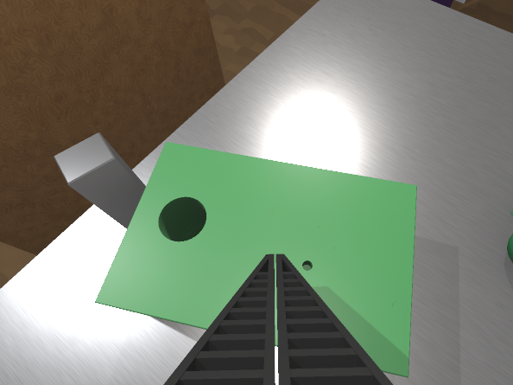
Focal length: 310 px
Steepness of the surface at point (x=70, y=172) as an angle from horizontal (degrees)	0
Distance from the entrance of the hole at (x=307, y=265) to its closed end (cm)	1.0
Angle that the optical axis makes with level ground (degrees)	62
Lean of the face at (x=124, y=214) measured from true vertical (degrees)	0
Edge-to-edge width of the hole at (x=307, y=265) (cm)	0.6
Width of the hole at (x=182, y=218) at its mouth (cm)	3.0
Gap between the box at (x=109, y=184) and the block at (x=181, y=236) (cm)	1.4
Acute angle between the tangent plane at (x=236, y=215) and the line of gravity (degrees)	90
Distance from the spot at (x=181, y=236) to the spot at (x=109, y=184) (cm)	6.1
